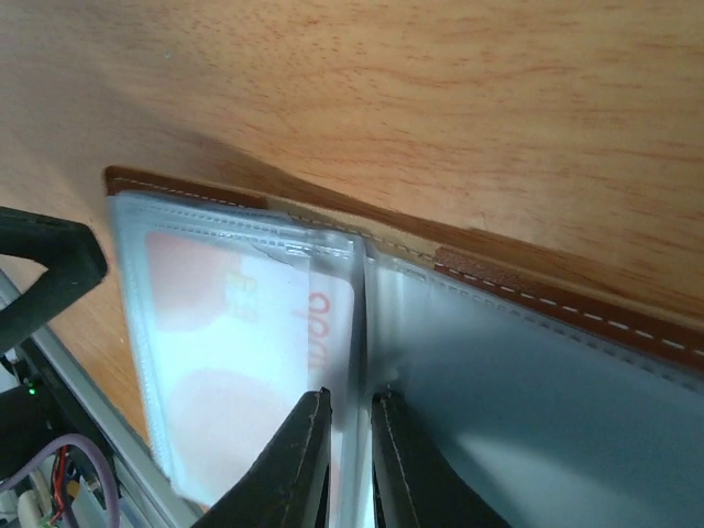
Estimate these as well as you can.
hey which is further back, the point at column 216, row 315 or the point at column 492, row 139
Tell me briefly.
The point at column 216, row 315.
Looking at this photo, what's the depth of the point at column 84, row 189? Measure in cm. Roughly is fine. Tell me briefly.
Its depth is about 19 centimetres.
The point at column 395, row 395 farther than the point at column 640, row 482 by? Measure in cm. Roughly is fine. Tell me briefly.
About 3 centimetres further away.
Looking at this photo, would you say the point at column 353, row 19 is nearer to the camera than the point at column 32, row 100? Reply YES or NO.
YES
